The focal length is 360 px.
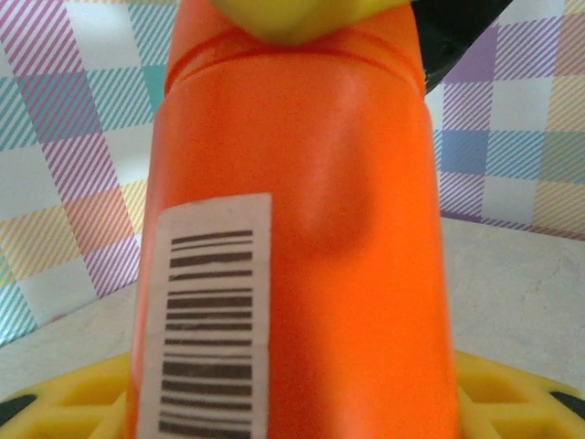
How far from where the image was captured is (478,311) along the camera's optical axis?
1.465 feet

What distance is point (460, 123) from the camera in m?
0.70

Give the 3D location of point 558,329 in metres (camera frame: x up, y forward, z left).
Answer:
(-0.124, 0.403, -0.308)

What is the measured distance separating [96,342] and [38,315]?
124 millimetres

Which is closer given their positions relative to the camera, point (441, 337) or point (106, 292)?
point (441, 337)

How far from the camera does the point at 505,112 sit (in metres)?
0.64

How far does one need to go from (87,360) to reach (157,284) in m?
0.48

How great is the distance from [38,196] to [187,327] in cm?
56.6

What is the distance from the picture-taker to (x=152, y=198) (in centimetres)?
6.0

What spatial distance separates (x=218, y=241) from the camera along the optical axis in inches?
1.99

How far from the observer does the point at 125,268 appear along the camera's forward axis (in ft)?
2.00

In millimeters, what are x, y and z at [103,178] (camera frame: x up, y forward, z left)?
(66, 562, 289)

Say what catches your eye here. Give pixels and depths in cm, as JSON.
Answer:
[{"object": "orange bottle", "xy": [348, 229], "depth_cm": 4.9}]

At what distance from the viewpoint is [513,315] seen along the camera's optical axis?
0.43 meters

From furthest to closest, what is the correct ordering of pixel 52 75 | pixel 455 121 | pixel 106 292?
pixel 455 121 → pixel 106 292 → pixel 52 75

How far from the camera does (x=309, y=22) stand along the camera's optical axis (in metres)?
0.05

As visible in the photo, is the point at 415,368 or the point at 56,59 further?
the point at 56,59

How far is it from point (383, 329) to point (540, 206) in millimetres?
755
